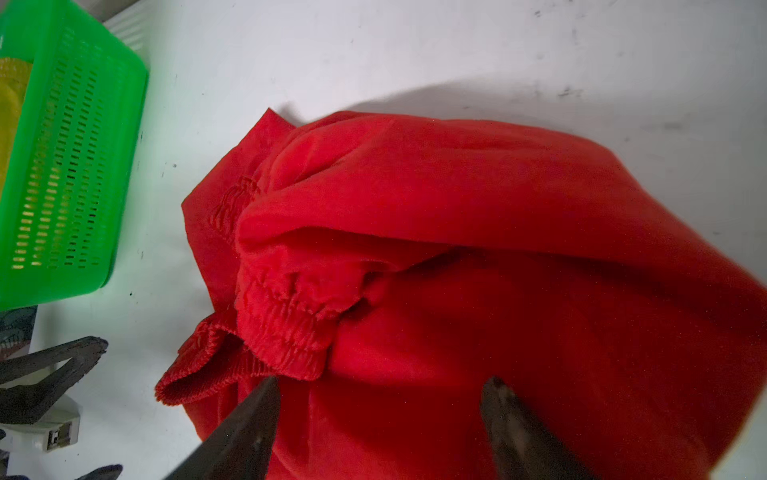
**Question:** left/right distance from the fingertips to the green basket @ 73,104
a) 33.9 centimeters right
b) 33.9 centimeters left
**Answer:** b

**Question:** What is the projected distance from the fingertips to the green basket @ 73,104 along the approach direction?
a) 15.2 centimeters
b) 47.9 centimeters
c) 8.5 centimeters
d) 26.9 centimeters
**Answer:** d

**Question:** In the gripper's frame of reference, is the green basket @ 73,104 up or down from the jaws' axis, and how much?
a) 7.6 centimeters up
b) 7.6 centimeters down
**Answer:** a

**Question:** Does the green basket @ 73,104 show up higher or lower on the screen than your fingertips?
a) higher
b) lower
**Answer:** a

